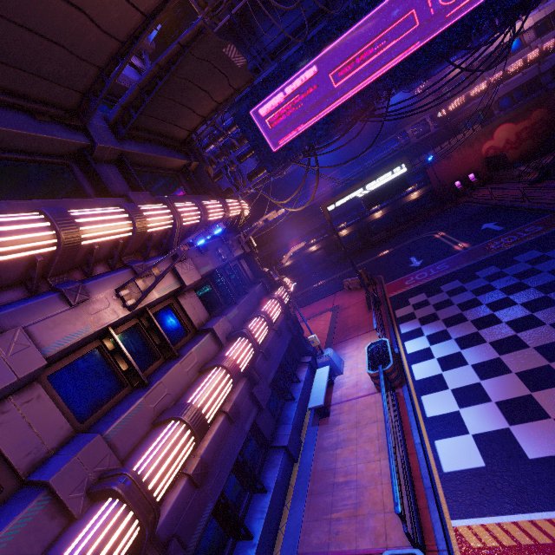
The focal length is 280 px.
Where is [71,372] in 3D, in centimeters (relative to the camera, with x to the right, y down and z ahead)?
(-421, 194, 567)

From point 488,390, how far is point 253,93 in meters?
17.6

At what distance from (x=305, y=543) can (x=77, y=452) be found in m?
5.93

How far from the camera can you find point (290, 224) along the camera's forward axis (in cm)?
4175

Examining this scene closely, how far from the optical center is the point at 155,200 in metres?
8.20

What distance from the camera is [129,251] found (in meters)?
7.20

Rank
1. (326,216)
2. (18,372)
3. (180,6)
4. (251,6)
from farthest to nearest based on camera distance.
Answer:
1. (180,6)
2. (326,216)
3. (251,6)
4. (18,372)

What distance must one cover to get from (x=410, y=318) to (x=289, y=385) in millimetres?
7220

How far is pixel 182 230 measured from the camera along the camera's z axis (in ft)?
29.0

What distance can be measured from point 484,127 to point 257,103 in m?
30.6

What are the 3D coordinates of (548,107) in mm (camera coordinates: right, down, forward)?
(29480, -18537, 30188)

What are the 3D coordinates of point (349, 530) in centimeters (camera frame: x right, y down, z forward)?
(171, 604, 663)

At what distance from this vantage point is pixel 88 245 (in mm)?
5832

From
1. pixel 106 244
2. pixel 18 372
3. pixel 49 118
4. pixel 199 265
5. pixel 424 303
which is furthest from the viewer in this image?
pixel 424 303

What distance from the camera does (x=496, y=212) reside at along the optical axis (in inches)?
882

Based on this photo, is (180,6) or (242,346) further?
(180,6)

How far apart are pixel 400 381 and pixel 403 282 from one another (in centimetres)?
1078

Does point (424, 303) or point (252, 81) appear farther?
point (424, 303)

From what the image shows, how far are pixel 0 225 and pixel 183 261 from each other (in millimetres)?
4709

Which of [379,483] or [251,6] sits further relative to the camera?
[251,6]

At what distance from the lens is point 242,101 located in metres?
16.1

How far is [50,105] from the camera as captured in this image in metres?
6.93

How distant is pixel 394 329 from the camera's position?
14336 mm
